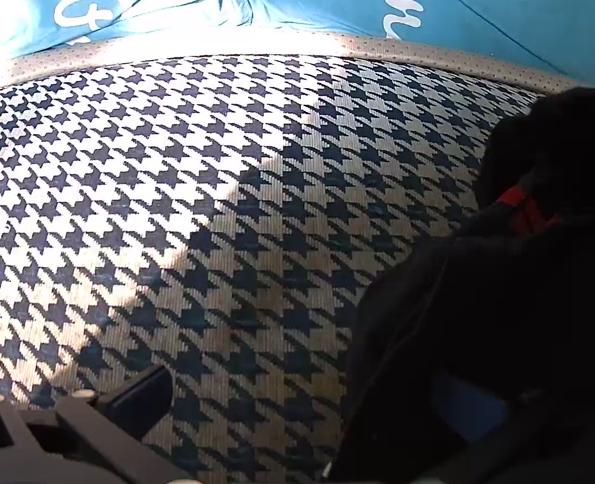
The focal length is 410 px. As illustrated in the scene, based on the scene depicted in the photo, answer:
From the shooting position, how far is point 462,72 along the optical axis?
34.0 centimetres

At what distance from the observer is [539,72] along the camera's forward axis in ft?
1.17

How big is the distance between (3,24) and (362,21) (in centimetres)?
34.2

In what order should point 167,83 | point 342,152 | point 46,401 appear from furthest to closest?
point 167,83, point 342,152, point 46,401

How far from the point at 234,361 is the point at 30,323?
10.9 cm

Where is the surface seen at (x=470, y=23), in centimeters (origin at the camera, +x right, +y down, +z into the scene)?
(16.5, -21.5, 33.5)

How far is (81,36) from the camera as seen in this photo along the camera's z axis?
12.09 inches

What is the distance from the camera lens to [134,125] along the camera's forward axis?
0.840ft

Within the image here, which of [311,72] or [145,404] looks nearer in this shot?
[145,404]

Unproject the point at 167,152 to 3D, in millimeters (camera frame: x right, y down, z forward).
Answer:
(-80, -56, 243)

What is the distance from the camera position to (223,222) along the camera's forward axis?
0.22 m

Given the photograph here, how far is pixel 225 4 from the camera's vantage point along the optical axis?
311mm

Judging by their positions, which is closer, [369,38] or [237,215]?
[237,215]

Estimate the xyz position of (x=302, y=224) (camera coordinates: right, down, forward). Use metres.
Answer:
(0.003, -0.010, 0.222)

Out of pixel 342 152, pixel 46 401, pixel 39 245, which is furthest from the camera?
pixel 342 152

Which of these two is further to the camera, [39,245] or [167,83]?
[167,83]

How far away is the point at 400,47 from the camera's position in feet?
1.09

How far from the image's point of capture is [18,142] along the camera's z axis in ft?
0.80

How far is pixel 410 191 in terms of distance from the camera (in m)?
0.24

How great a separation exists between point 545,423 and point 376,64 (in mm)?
318

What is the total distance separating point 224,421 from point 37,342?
0.10 metres

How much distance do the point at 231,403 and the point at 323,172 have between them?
0.467ft

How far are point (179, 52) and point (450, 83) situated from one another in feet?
0.76
